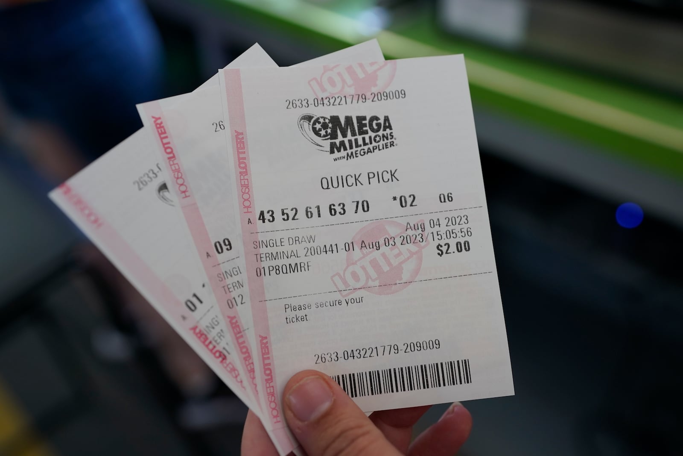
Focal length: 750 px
depth of the lottery ticket seen at (153, 241): 25.2 centimetres
the black barcode line seen at (406, 378) z-depth: 25.2 centimetres
measured distance the lottery ticket seen at (153, 241) to the white paper ticket seen at (367, 231): 7.2 centimetres
range to the white paper ticket seen at (367, 231): 25.0 centimetres
the spot at pixel (435, 64) to the black barcode line seen at (406, 378) dist: 10.6 centimetres
depth to the spot at pixel (435, 64): 25.2 centimetres
the spot at pixel (257, 338) distance from viewpoint: 24.9 centimetres
